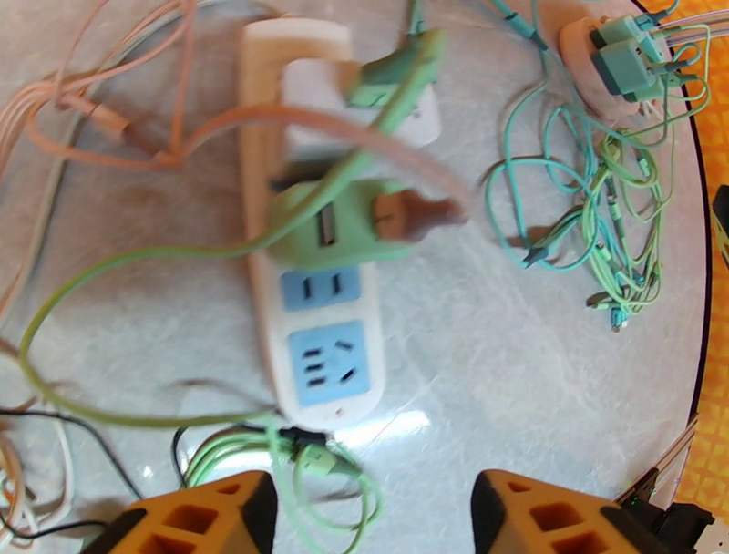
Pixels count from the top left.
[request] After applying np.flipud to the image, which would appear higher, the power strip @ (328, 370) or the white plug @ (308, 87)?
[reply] the power strip
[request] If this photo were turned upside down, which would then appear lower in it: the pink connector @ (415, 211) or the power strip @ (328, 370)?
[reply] the pink connector
